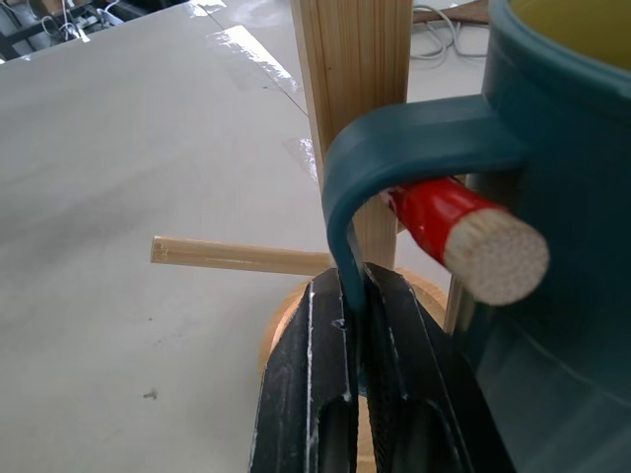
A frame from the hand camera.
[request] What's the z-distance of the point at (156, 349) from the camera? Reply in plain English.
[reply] Along the camera's viewing axis, the point at (156, 349) is 10 inches out.
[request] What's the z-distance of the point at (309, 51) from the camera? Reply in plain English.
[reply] Along the camera's viewing axis, the point at (309, 51) is 3 inches out.
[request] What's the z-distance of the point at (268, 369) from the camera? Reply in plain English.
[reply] Along the camera's viewing axis, the point at (268, 369) is 3 inches out.
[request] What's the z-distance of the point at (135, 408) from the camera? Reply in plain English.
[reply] Along the camera's viewing axis, the point at (135, 408) is 9 inches out.
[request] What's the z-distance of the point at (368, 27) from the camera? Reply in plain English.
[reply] Along the camera's viewing axis, the point at (368, 27) is 3 inches out.
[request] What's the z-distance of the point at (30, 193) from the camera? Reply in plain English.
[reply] Along the camera's viewing axis, the point at (30, 193) is 14 inches out.
